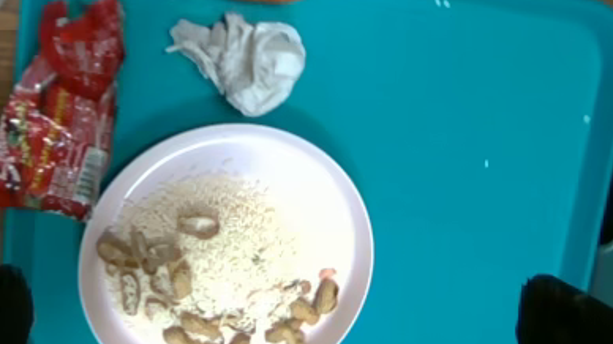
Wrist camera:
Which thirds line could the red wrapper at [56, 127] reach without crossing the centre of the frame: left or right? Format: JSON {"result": "left"}
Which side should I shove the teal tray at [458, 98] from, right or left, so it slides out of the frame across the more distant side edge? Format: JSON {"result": "right"}
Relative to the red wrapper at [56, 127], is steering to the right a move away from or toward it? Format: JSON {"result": "away from"}
